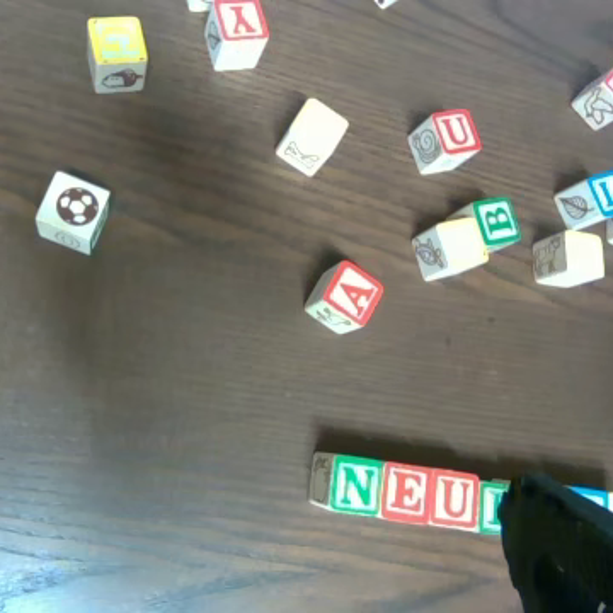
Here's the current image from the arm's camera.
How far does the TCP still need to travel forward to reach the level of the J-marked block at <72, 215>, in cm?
20.9 cm

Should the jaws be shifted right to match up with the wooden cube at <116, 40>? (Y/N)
N

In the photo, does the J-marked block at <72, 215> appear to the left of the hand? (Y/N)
Y

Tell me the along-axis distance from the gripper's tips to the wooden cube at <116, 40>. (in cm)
28.0 cm

